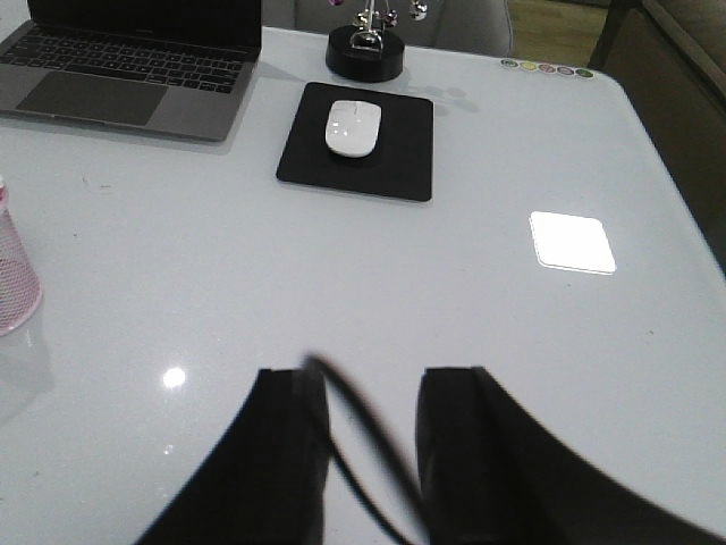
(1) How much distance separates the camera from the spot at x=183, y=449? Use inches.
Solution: 15 inches
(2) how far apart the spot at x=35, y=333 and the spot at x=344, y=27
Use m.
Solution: 0.56 meters
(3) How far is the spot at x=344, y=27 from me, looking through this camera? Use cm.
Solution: 77 centimeters
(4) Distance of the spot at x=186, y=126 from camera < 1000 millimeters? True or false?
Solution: true
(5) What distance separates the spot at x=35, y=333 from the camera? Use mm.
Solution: 418 millimeters
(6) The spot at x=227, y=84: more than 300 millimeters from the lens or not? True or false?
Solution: true
